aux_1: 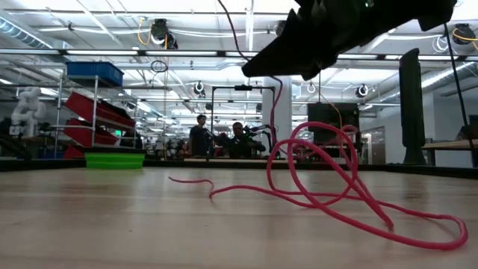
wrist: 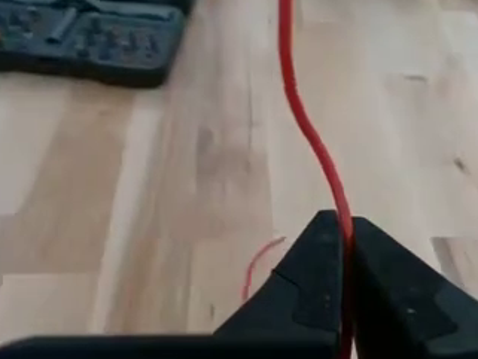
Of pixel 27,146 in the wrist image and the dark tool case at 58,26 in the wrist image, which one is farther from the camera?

the dark tool case at 58,26 in the wrist image

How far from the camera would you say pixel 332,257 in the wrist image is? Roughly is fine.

around 8 cm

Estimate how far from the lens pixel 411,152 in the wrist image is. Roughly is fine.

around 31 cm

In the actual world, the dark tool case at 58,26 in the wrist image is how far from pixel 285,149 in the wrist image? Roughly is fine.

around 19 cm

